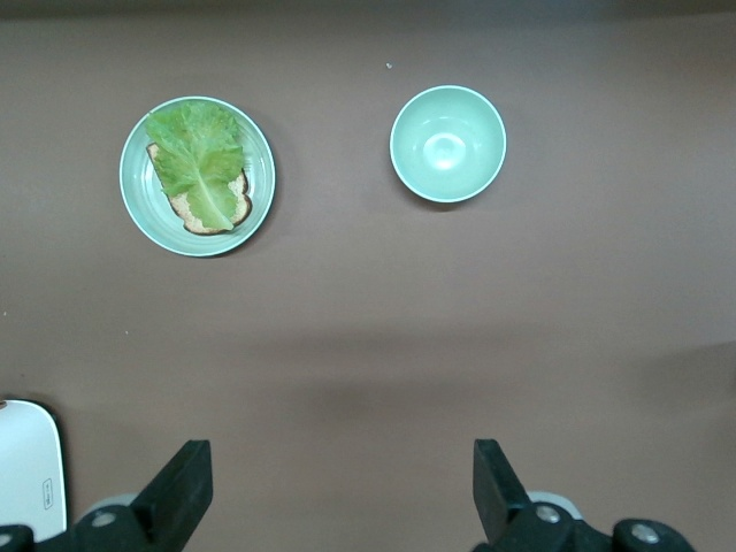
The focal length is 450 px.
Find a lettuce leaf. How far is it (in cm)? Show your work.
Location: (200, 158)
Endpoints: (187, 101), (214, 228)
Span in the image = √((214 − 187)² + (228 − 101)²) = 130 px
Real span ≈ 16.2 cm
Depth = focal length × real span / span in the image = 450 × 16.2 / 130 = 56.1 cm
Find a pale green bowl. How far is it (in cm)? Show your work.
Location: (449, 135)
Endpoints: (447, 85), (447, 201)
Span in the image = 201 − 85 = 116 px
Real span ≈ 13.8 cm
Depth = focal length × real span / span in the image = 450 × 13.8 / 116 = 53.5 cm
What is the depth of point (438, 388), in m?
0.594
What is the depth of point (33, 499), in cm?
56.8
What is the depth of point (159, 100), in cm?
57.6
